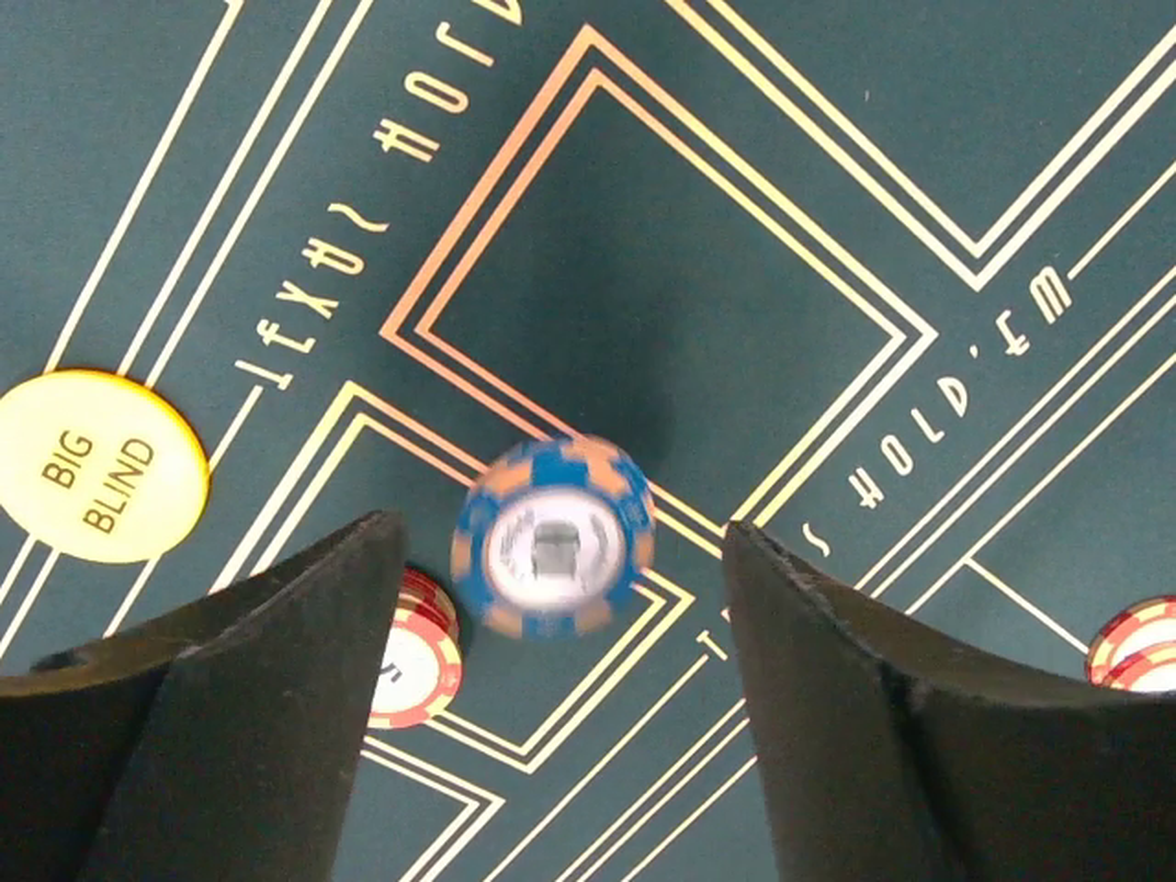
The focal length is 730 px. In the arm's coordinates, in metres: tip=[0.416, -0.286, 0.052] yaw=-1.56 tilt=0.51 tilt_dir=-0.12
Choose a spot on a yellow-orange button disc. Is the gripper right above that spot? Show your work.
Yellow-orange button disc: at (103, 469)
Going straight down, the gripper lands at: (560, 532)
Gap right in the image: about -0.106 m
Gap up in the image: about 0.004 m
Image right, in the arm's axes = (cos(yaw), sin(yaw)) = (cos(-1.56), sin(-1.56)) = (0.011, -1.000)
Image up, in the arm's axes = (-sin(yaw), cos(yaw)) = (1.000, 0.011)
Move = gap right * image right + gap up * image up = -0.106 * (0.011, -1.000) + 0.004 * (1.000, 0.011) = (0.003, 0.106) m
New position = tip + move = (0.416, -0.286) + (0.003, 0.106) = (0.419, -0.180) m
Distance to move = sqrt(0.003^2 + 0.106^2) = 0.106 m
Lined up (within 0.02 m)? 0.106 >= 0.02, so no
